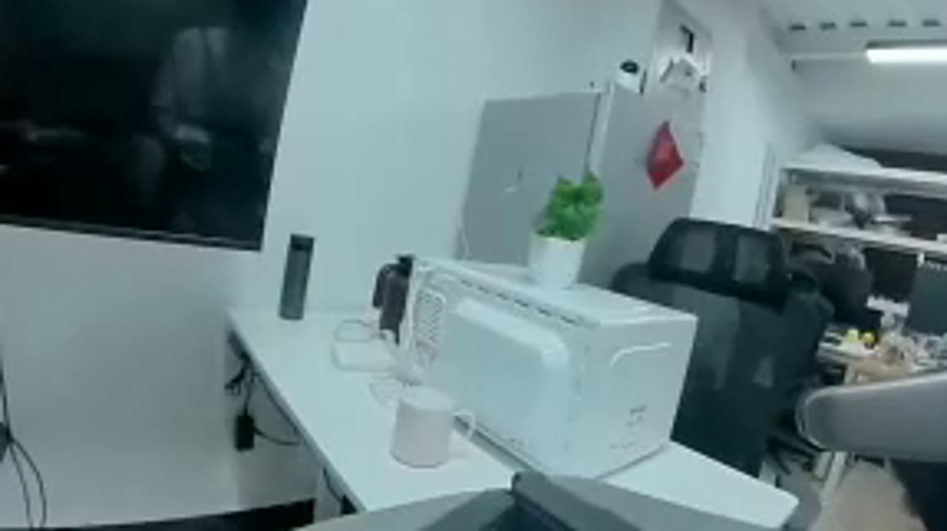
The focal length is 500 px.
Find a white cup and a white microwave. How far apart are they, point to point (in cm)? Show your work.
White cup: at (424, 423), depth: about 65.6 cm
White microwave: at (572, 377), depth: about 65.1 cm
Difference across the image: about 21.3 cm
Depth difference = 65.6 - 65.1 = 0.5 cm
Total distance = sqrt(difference across the image^2 + depth difference^2) = sqrt(21.3^2 + 0.5^2) = 21.3 cm
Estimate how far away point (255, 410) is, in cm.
125.8
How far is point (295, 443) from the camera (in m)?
1.35
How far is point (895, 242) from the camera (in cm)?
284.4
